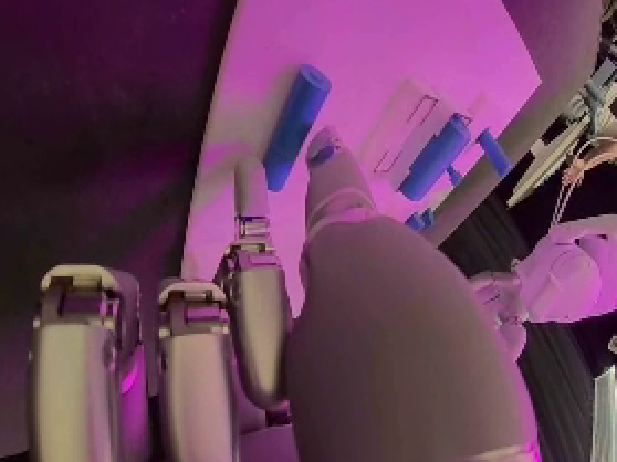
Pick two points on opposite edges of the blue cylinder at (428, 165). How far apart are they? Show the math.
Real size ≈ 6.0 cm
Edges: (406, 193), (465, 122)
Apparent size = √((465 - 406)² + (193 - 122)²) = 92 px
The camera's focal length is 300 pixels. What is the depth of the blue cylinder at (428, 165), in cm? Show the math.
Distance = focal length · real size / apparent size = 300 · 6.0 / 92 = 19.6 cm
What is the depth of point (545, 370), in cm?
175.1
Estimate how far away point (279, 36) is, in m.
0.099
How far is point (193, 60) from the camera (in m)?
0.091
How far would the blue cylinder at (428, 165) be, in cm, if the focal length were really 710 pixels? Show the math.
Distance = focal length · real size / apparent size = 710 · 6.0 / 92 = 46.3 cm
